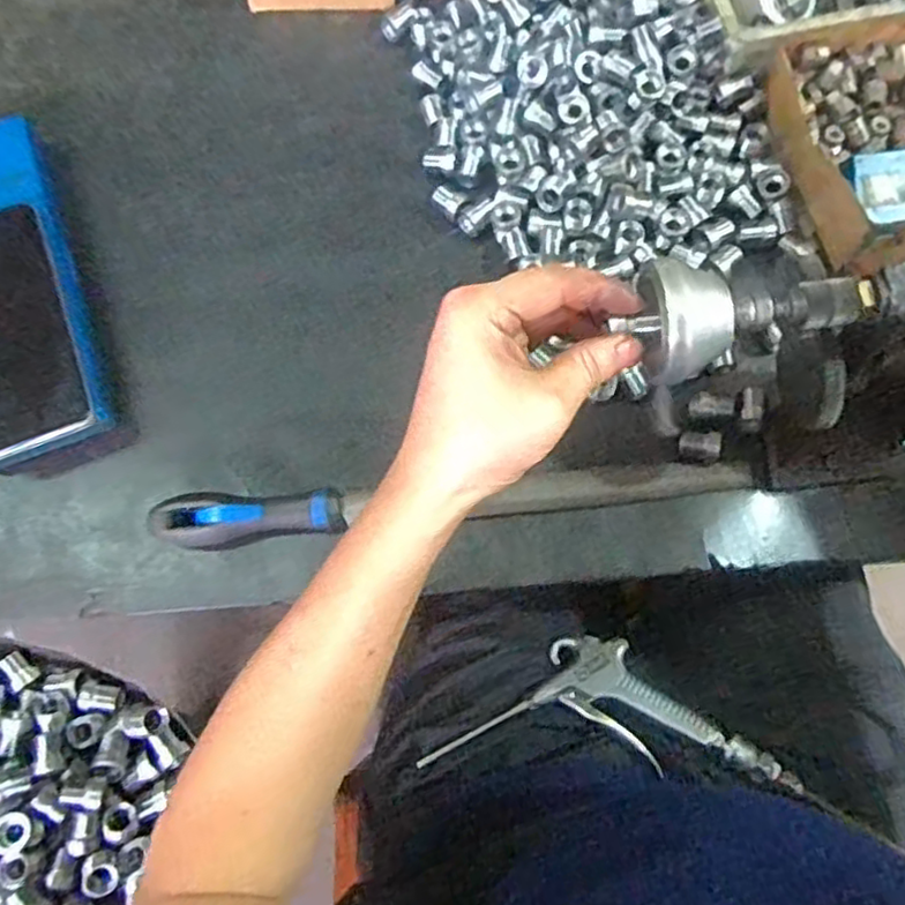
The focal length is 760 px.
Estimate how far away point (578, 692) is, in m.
0.532
